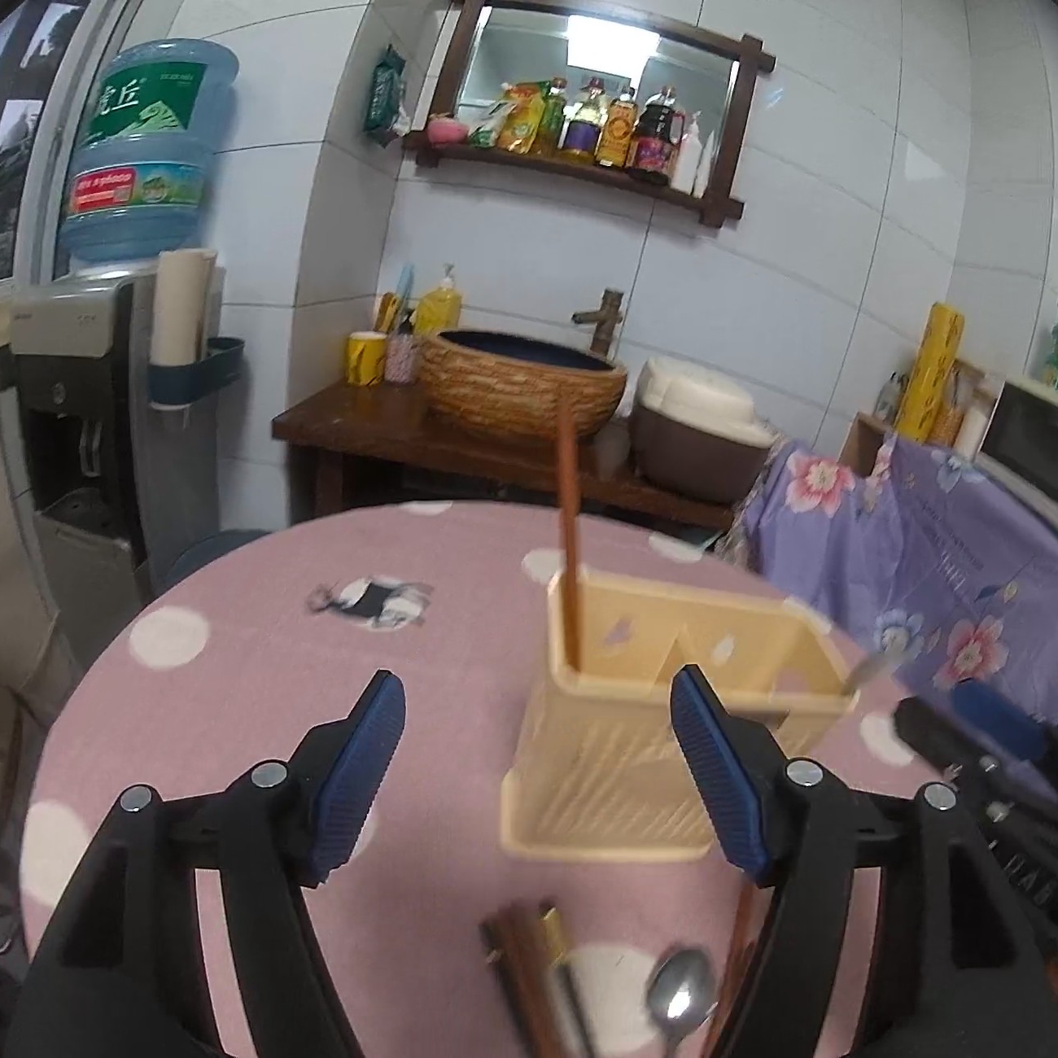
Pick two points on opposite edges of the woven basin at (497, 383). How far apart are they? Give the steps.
Real size ≈ 34.2 cm
Edges: (420, 369), (617, 405)
Size in pixels = sqrt((617 - 420)^2 + (405 - 369)^2) = 200 px
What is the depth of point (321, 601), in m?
0.394
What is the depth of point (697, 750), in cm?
9.8
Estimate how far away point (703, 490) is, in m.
0.764
